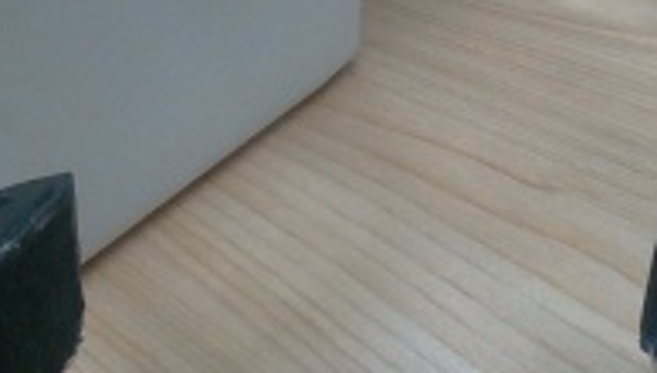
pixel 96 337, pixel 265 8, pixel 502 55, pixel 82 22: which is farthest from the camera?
pixel 502 55

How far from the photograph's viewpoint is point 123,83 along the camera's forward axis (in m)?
0.160

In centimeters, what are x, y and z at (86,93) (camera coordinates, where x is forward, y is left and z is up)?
(15.3, 5.1, 2.0)

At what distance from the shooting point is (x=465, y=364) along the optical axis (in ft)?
0.517

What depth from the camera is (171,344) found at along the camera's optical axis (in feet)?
0.538

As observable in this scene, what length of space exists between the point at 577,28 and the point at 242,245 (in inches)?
5.62

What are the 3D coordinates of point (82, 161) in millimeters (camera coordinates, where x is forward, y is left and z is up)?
(161, 54, 6)

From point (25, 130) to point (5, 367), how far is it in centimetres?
8.0

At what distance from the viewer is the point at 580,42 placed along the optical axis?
24.7cm

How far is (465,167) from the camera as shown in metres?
0.203

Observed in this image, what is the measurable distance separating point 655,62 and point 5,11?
0.193 m

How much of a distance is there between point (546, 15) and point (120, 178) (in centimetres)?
16.4

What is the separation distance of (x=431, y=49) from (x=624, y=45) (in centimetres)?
6.2

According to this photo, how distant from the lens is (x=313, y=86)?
222mm

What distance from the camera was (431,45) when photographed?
25.0cm

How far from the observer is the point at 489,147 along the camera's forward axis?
0.209 metres

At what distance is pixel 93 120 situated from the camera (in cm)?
15.8

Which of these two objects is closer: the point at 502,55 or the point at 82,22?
the point at 82,22

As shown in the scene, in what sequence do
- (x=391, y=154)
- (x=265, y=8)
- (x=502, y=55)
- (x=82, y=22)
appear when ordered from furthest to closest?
1. (x=502, y=55)
2. (x=391, y=154)
3. (x=265, y=8)
4. (x=82, y=22)

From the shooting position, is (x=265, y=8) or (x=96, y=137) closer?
(x=96, y=137)

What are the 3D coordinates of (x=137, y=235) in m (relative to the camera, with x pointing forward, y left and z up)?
(0.190, 0.050, -0.013)

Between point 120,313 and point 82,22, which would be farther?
point 120,313

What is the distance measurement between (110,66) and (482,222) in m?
0.098
